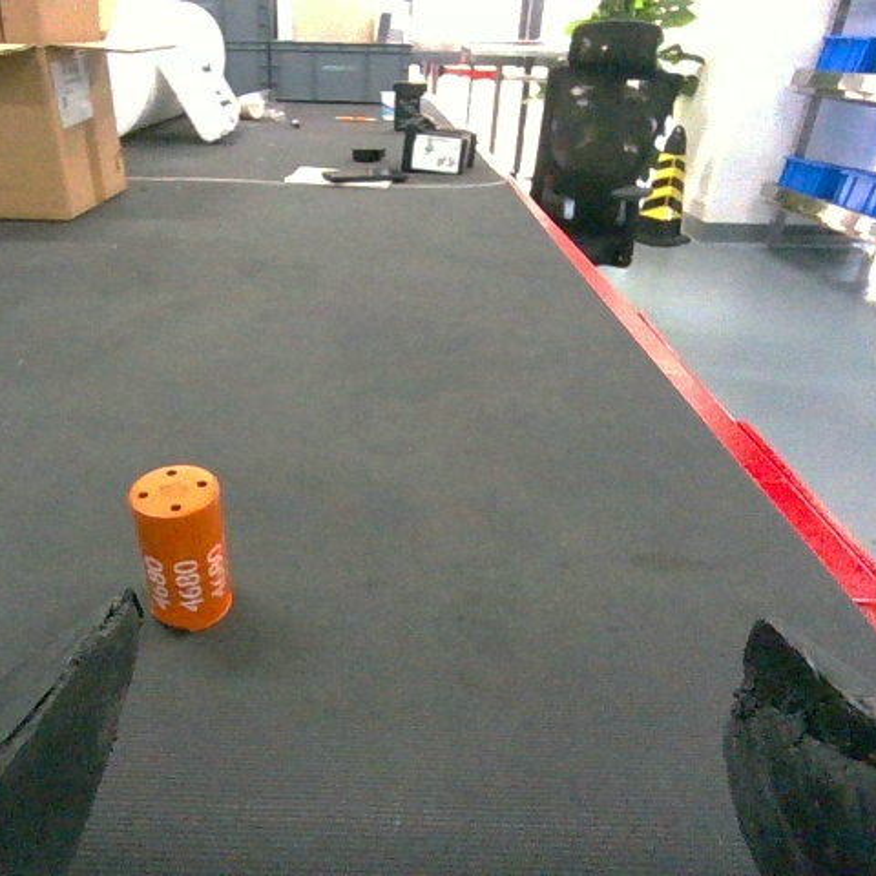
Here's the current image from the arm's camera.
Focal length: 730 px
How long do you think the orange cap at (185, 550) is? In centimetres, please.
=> 8.9
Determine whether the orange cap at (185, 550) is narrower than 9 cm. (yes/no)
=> Yes
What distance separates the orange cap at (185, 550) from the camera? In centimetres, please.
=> 36.2
